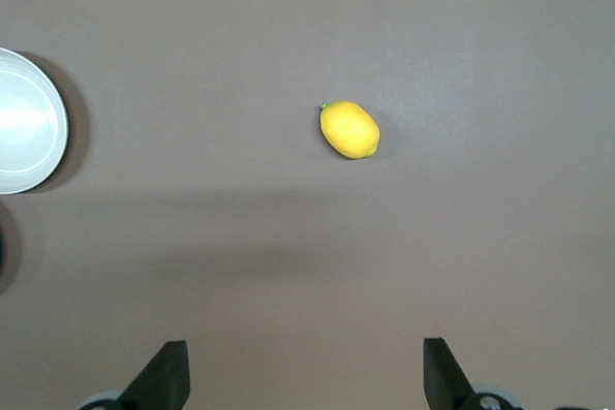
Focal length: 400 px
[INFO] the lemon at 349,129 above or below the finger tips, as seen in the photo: above
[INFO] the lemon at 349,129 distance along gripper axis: 35.6 centimetres
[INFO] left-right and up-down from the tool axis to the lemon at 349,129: right 3.5 centimetres; up 10.7 centimetres
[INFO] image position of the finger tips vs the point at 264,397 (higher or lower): higher
